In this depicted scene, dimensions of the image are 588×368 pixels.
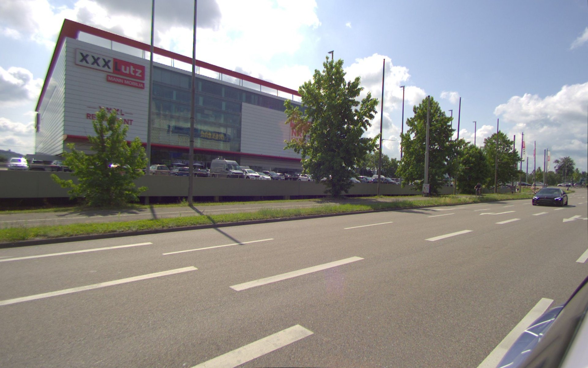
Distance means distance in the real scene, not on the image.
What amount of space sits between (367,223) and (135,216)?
8.42 m

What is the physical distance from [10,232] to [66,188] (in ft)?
33.6

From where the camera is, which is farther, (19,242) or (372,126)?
(372,126)

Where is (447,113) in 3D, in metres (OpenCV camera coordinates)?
(16.22, -6.58, 31.27)

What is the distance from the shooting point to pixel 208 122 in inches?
3086

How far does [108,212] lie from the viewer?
37.5 ft

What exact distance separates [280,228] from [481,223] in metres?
7.86

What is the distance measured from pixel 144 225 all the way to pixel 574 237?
1254cm

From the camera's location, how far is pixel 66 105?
191ft

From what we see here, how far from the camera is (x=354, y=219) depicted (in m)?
12.3

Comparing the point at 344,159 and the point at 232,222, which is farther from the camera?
the point at 344,159

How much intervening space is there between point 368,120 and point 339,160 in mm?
4422

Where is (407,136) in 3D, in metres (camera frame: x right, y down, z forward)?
(12.44, -4.45, 32.11)

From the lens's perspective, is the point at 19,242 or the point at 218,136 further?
the point at 218,136

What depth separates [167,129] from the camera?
7138 cm

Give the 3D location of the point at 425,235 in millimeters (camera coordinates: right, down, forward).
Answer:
(3838, 1509, 8637)

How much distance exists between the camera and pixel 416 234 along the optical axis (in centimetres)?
884

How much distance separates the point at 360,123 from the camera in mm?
19374

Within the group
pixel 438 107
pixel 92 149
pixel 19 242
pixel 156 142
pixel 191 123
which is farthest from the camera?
pixel 156 142

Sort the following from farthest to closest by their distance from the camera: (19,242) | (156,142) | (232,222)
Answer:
(156,142) > (232,222) > (19,242)

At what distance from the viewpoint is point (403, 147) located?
117 feet

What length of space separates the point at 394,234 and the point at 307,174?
50.4 ft

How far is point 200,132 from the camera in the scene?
76708 millimetres
